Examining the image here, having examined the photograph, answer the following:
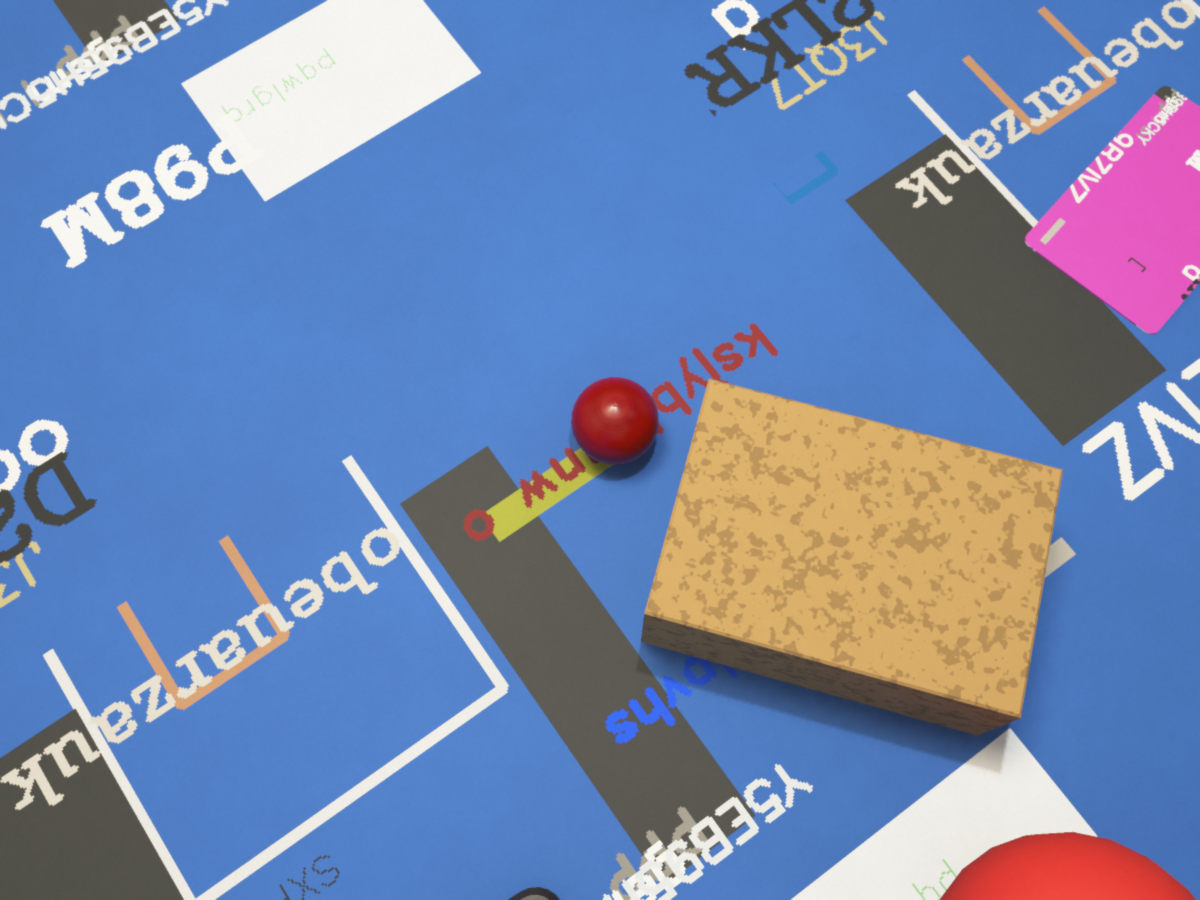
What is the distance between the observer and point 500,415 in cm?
41.2

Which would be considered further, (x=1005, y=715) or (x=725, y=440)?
(x=725, y=440)

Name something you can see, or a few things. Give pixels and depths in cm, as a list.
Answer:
- ball (614, 420): 38.2 cm
- card (1134, 216): 43.3 cm

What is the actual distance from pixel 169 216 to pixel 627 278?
16.1 cm

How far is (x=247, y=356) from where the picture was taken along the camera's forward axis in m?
0.42

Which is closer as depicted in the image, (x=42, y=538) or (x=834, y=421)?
(x=834, y=421)

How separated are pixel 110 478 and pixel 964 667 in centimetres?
27.0

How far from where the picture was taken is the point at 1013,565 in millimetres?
349

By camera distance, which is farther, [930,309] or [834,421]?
[930,309]

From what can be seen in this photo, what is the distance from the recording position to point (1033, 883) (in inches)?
12.14

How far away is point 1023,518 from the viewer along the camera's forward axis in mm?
354

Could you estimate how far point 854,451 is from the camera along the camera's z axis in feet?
1.18

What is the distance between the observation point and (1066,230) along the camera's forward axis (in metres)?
0.43

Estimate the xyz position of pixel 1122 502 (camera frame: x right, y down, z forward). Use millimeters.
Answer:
(167, 17, 401)

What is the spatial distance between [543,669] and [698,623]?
63 mm

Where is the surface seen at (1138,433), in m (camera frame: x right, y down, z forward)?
(0.176, -0.005, 0.408)

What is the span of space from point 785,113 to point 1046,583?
0.613 feet

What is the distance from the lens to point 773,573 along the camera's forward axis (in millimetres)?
349
